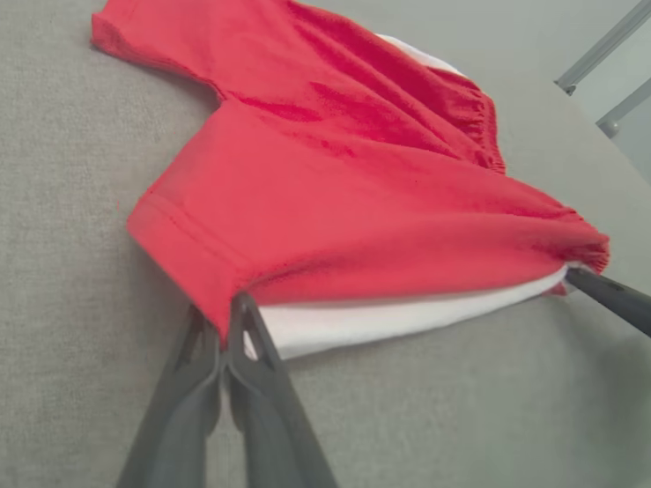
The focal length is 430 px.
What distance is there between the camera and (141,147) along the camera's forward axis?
8.88 inches

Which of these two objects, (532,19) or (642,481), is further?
(532,19)

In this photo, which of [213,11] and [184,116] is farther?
[213,11]

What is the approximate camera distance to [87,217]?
0.615ft

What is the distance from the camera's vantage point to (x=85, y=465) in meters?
0.141

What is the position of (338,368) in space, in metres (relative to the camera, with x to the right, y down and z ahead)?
(0.007, 0.063, 0.221)

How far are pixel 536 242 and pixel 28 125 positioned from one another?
12.11 inches

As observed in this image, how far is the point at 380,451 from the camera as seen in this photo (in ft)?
0.700

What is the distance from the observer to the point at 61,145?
0.200m

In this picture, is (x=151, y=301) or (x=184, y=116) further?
(x=184, y=116)

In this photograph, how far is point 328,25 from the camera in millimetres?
334

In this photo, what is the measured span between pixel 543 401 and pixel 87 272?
0.906ft

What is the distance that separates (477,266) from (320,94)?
147 mm

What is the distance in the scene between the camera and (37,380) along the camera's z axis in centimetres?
14.4

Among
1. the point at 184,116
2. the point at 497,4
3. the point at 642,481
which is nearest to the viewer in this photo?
the point at 184,116

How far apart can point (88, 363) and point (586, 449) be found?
11.58 inches

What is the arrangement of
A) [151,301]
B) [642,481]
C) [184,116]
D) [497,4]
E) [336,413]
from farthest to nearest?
1. [497,4]
2. [642,481]
3. [184,116]
4. [336,413]
5. [151,301]

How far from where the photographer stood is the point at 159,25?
27.8 centimetres

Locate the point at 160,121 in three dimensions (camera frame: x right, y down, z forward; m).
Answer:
(-0.095, -0.073, 0.243)

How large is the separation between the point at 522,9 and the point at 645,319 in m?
0.825

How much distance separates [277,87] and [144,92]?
0.276 feet

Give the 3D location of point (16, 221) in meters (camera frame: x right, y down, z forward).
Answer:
(-0.135, -0.011, 0.168)

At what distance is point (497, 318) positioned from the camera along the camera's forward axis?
0.306 m
